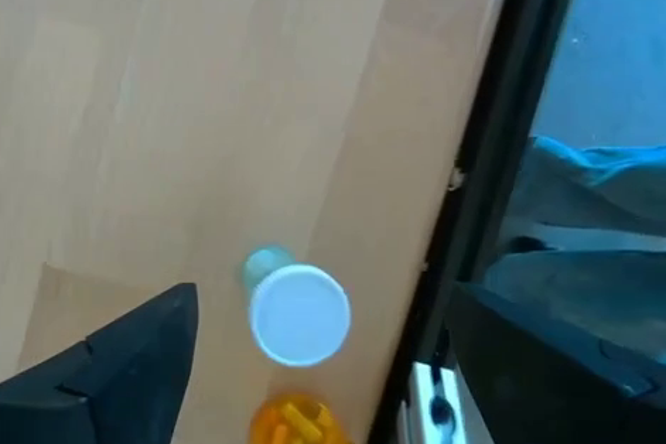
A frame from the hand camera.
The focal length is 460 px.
A grasp on the white cap requires a jaw opening of about 2.6 cm.
The white cap has a depth from the camera of 11.9 cm.
